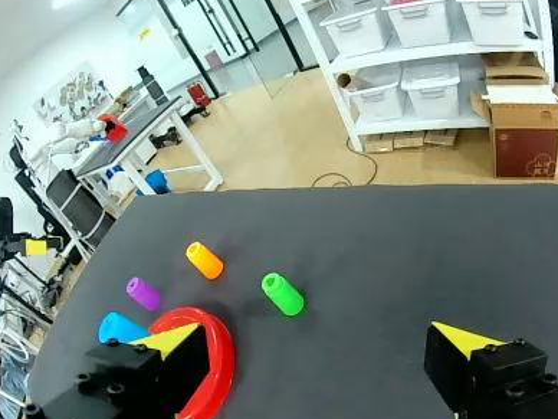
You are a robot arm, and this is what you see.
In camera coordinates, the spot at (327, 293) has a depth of 33.3cm.
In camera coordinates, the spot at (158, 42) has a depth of 430.6cm.
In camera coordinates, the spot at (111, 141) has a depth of 200.2cm.
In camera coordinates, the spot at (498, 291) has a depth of 22.9cm.
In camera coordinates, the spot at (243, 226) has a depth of 49.7cm.
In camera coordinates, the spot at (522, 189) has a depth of 28.3cm.
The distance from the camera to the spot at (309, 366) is 28.0cm.
